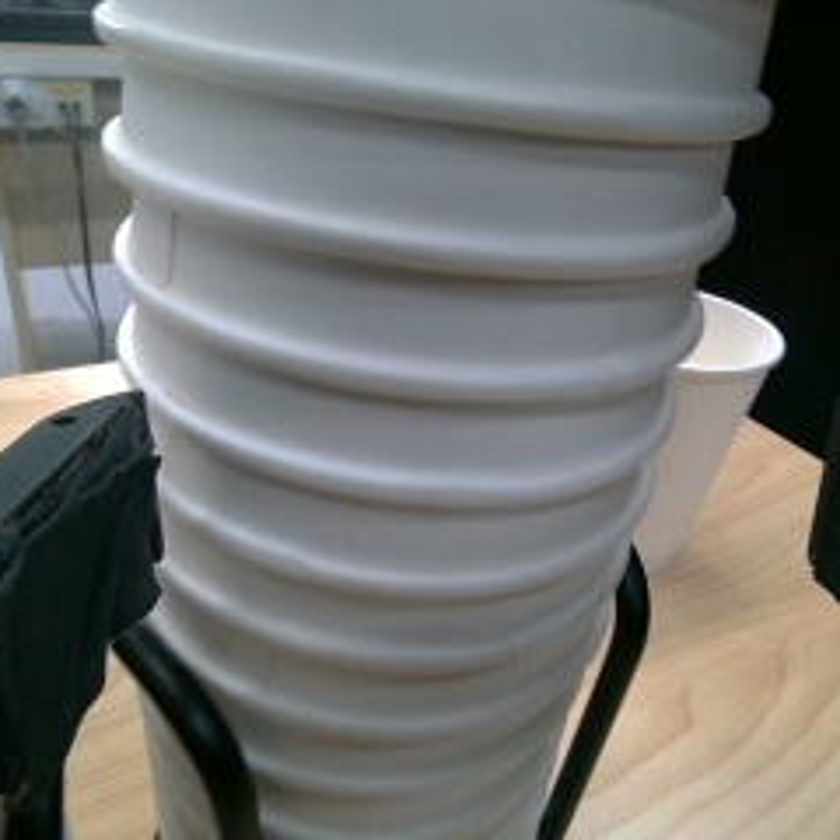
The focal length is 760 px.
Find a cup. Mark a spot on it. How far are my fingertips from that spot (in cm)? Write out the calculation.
Where the fingertips would meet: at (474, 470), depth ≈ 11.4 cm
Cup: at (722, 376), depth ≈ 27.0 cm
Ahead = object depth - fingertip depth = 27.0 - 11.4 = 15.6 cm
Right of the fingertips ≈ 10.2 cm
Down from the fingertips ≈ -2.3 cm
Total distance = √(ahead² + right² + down²) = √(15.6² + 10.2² + (-2.3)²) = 18.8 cm
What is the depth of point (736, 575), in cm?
34.0
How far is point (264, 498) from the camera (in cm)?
9.2
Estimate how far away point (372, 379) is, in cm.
8.2
